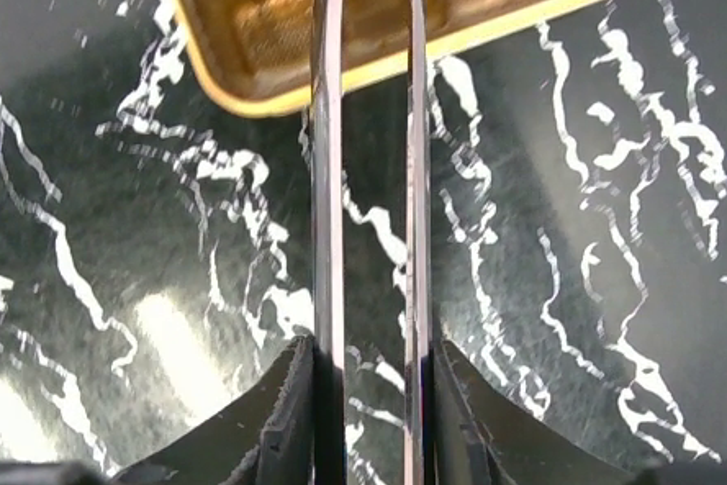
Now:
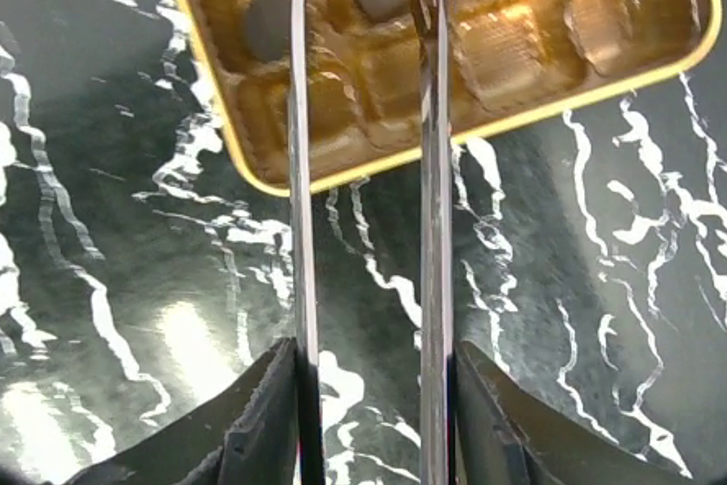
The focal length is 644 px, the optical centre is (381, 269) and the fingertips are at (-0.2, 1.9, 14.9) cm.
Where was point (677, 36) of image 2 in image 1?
out of view
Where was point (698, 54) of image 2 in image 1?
out of view
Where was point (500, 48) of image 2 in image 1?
out of view
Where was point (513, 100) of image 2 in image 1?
[487, 14]
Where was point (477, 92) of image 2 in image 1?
[450, 8]
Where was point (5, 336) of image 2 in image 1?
out of view
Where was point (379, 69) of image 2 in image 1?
out of view
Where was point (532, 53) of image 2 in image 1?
out of view
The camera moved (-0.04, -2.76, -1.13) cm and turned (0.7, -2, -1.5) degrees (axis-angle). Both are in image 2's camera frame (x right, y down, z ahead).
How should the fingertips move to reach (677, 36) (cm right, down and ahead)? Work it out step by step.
Match in image 1: out of view, so can't triangulate
Depth ≈ 24.0 cm
Right of the camera ≈ 11.2 cm
Down from the camera ≈ -8.8 cm
Offset = (right, down, depth) - fingertips = (11.2, -8.8, 24.0) - (-0.2, 1.9, 14.9) = (11.4, -10.7, 9.1) cm
Is that point where the fingertips would close? no
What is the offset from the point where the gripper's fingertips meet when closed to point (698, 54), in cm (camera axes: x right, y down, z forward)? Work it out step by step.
Match in image 1: out of view, so can't triangulate
Depth ≈ 22.6 cm
Right of the camera ≈ 11.3 cm
Down from the camera ≈ -7.6 cm
Offset = (right, down, depth) - fingertips = (11.3, -7.6, 22.6) - (-0.2, 1.9, 14.9) = (11.5, -9.5, 7.7) cm
Is that point where the fingertips would close? no
